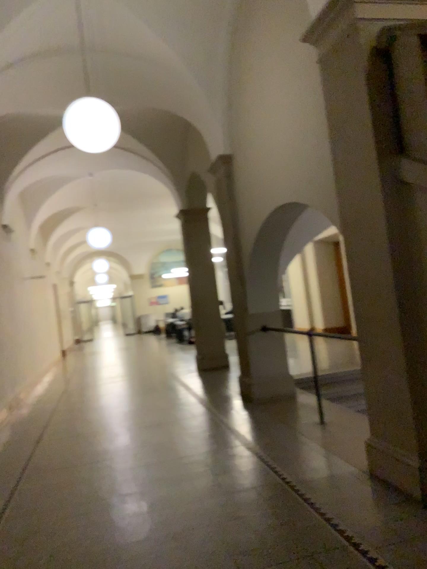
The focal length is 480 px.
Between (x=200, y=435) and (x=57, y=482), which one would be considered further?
(x=200, y=435)

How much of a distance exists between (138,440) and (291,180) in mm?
3082

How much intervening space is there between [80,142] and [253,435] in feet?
10.7

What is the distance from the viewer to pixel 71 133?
4.39m

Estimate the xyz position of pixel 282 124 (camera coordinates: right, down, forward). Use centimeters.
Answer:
(70, -153, 475)

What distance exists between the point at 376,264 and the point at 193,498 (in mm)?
2083

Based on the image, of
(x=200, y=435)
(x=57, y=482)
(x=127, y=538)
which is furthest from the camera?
(x=200, y=435)

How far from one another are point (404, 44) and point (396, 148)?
0.62 meters

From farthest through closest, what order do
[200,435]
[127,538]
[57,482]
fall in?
[200,435] → [57,482] → [127,538]

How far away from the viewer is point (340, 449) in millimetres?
4094

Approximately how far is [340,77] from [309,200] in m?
1.24

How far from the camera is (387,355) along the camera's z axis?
3.18 m

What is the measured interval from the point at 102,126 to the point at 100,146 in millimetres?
194

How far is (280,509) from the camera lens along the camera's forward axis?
3.10 meters

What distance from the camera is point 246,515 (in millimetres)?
3064

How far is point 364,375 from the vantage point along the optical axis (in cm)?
341

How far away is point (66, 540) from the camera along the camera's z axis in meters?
3.04

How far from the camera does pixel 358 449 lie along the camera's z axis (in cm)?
405

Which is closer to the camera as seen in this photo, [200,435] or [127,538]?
[127,538]

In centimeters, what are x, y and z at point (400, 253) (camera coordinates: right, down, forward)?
(116, -15, 295)

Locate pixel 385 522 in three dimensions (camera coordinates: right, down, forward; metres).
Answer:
(1.00, 1.41, 2.76)

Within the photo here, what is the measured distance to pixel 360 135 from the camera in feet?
10.4
